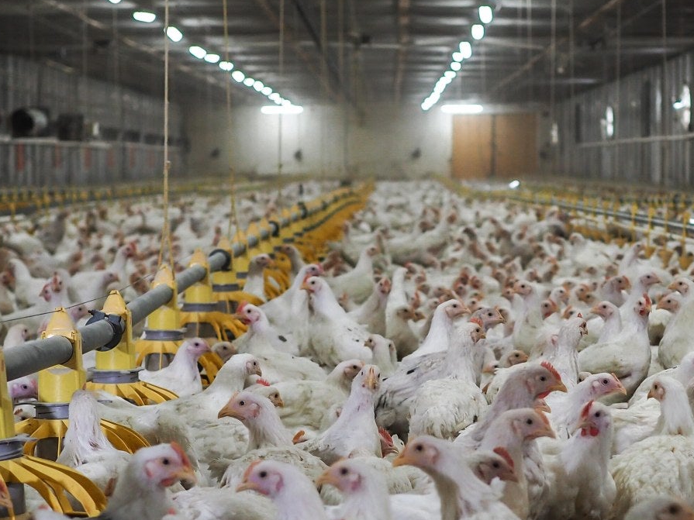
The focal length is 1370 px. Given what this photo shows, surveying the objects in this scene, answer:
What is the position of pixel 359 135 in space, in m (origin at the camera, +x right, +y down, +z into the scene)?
(0.55, -5.13, 57.18)

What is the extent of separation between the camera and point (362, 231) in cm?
1851

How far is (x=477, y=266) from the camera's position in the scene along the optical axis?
13268 millimetres

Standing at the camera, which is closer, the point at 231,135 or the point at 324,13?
the point at 231,135

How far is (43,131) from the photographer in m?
25.1

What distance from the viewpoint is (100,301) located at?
23.4ft

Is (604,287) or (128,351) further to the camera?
(604,287)

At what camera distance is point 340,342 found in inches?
325

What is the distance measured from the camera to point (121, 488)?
12.4 feet

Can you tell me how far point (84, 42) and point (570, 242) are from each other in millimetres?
19490

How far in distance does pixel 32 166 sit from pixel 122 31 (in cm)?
960

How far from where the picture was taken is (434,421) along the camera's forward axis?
19.2 ft

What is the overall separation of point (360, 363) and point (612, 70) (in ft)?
122

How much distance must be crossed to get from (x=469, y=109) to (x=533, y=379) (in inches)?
2084

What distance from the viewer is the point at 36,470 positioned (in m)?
3.93

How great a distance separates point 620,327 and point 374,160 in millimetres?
49369

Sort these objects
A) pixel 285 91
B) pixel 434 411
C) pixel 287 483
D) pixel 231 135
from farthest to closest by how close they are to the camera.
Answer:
pixel 285 91 → pixel 231 135 → pixel 434 411 → pixel 287 483

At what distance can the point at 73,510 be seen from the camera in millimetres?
4176

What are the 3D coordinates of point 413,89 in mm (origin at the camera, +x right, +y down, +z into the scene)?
(2587, -6520, 53003)

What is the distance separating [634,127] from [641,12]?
51.4ft

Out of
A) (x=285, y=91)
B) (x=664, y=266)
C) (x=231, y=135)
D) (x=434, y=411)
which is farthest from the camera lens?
(x=285, y=91)

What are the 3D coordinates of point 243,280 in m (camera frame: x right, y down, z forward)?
(-0.76, 0.15, 10.32)
